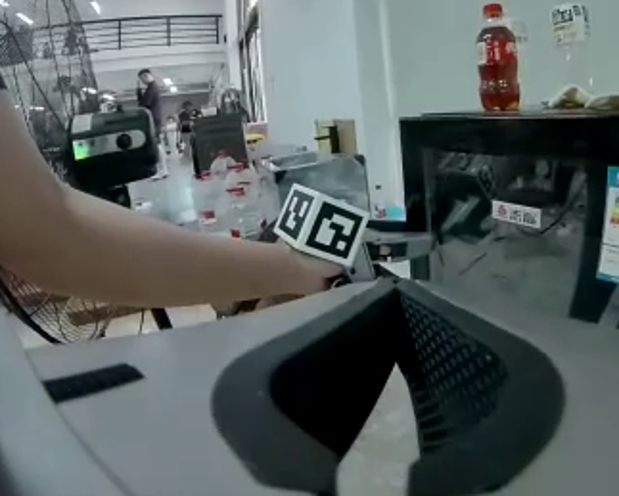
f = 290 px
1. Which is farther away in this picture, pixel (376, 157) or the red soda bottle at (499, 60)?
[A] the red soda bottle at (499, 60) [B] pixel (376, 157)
[B] pixel (376, 157)
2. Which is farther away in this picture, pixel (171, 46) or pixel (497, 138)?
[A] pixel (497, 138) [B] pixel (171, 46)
[B] pixel (171, 46)
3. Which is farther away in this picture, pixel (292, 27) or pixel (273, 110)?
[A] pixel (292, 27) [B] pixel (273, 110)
[B] pixel (273, 110)
